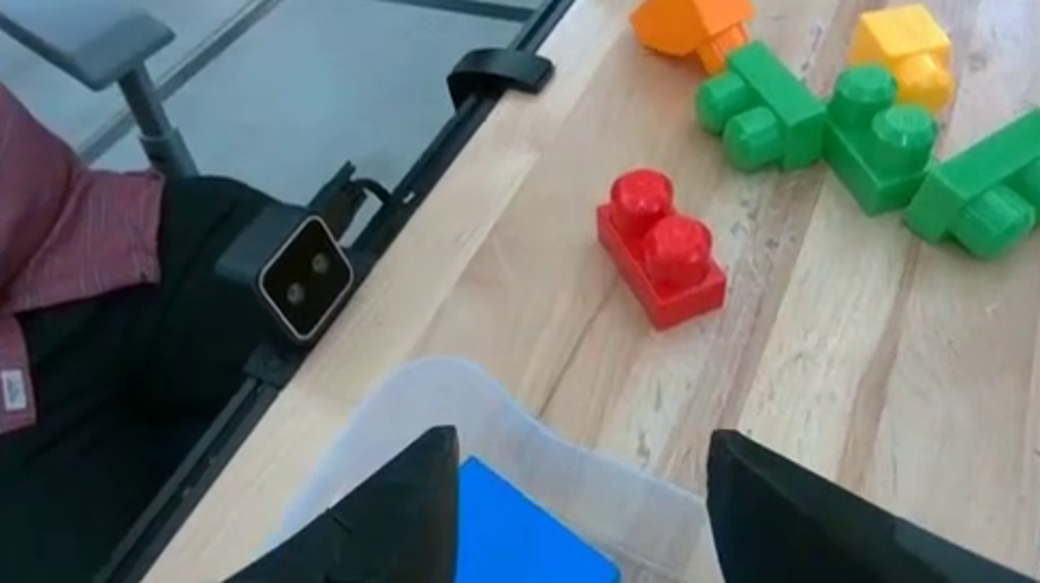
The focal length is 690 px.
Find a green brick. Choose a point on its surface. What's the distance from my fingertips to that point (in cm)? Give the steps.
Where the fingertips would meet: at (591, 456), depth ≈ 10.9 cm
Green brick: at (1013, 182), depth ≈ 28.1 cm
Forward = object depth - fingertip depth = 28.1 - 10.9 = 17.2 cm
Right of the fingertips ≈ 19.1 cm
Down from the fingertips ≈ -8.3 cm
Straight-line distance = sqrt(forward^2 + right^2 + down^2) = sqrt(17.2^2 + 19.1^2 + (-8.3)^2) = 27.0 cm
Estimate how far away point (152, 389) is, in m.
0.594
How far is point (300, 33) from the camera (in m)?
2.028
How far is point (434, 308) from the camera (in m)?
0.317
